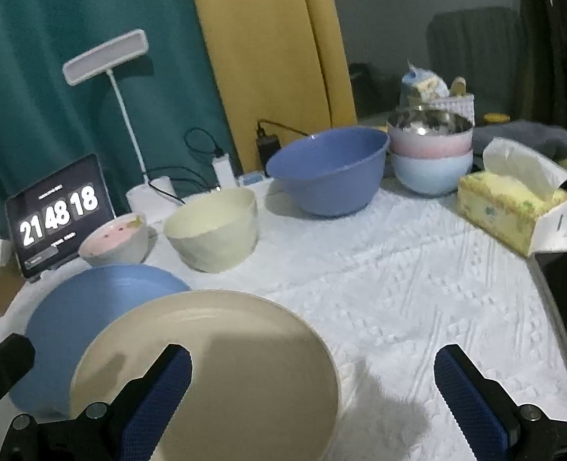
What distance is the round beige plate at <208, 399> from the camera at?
Around 20.1 cm.

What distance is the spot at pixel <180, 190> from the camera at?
Around 59.9 cm.

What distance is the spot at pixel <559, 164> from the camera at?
Around 31.2 cm.

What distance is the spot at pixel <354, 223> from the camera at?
Around 38.2 cm.

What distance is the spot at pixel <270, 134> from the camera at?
Around 54.5 cm.

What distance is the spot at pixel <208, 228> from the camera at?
Around 41.8 cm.

